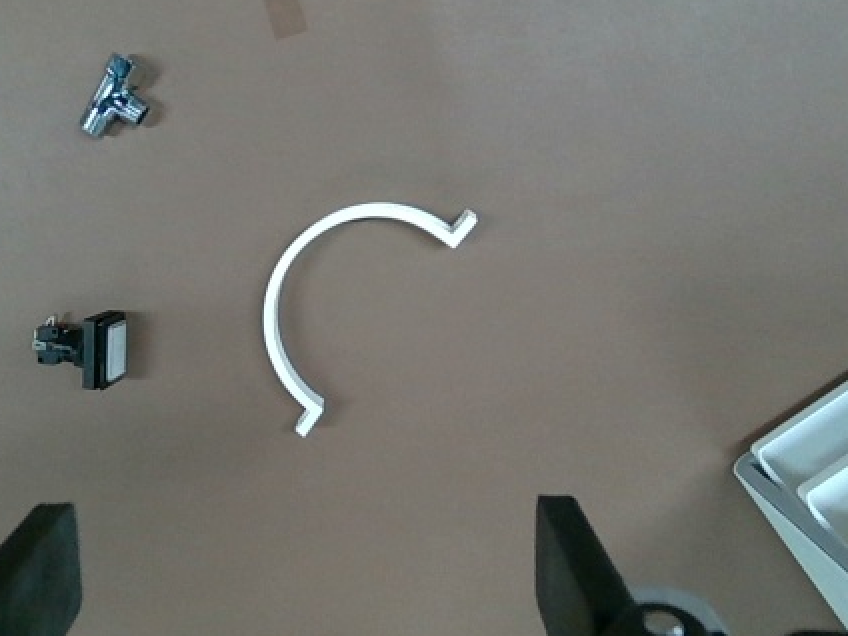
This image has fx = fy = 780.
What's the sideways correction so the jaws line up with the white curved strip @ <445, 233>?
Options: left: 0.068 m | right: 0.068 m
right: 0.068 m
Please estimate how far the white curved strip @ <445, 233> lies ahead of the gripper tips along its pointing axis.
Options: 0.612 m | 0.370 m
0.370 m
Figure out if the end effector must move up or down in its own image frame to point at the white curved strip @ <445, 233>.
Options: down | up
up
